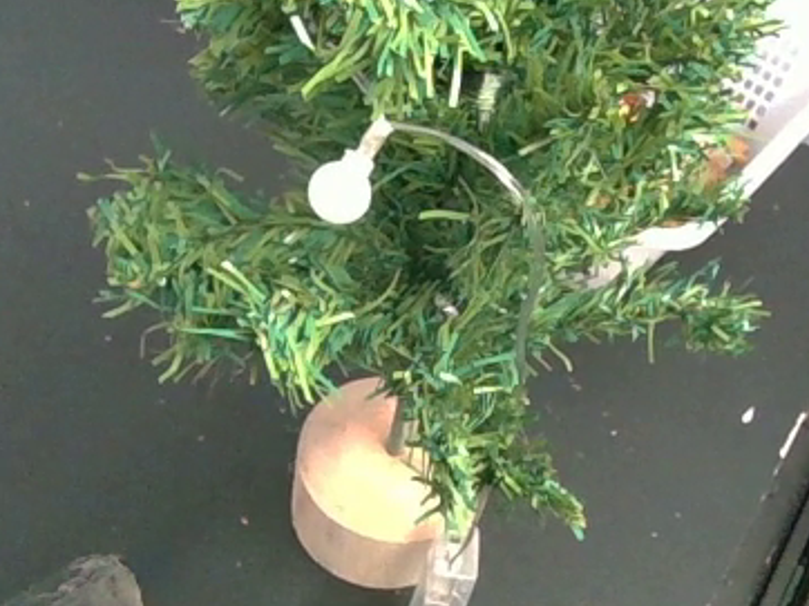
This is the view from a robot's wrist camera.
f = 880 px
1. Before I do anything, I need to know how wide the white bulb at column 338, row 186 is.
About 15 mm
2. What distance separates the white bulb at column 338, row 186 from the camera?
About 216 mm
